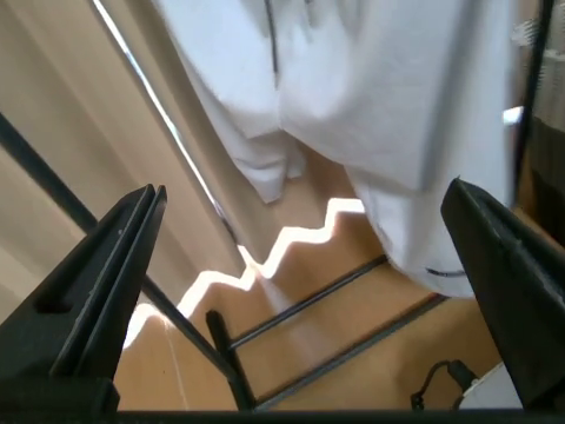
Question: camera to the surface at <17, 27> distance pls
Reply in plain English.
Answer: The surface at <17, 27> appears at a camera distance of 0.505 meters.

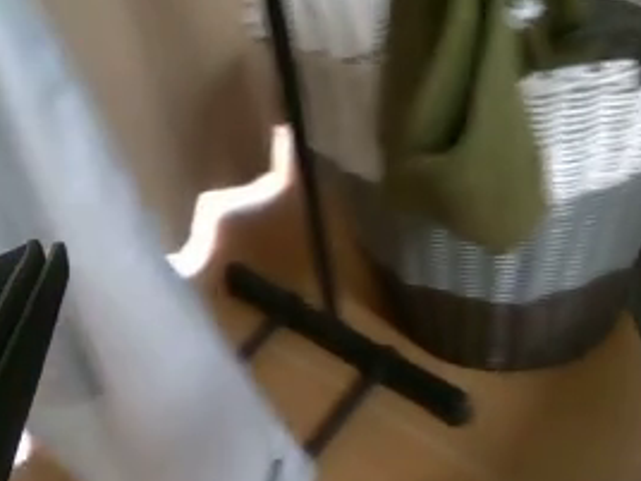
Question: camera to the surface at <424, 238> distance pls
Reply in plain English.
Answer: The surface at <424, 238> appears at a camera distance of 0.817 meters.

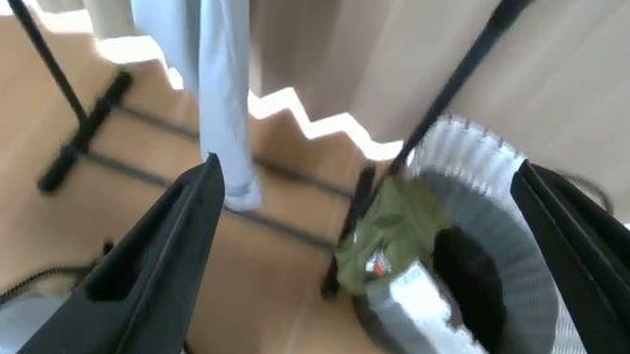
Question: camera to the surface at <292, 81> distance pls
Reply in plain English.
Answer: The surface at <292, 81> appears at a camera distance of 1.021 meters.

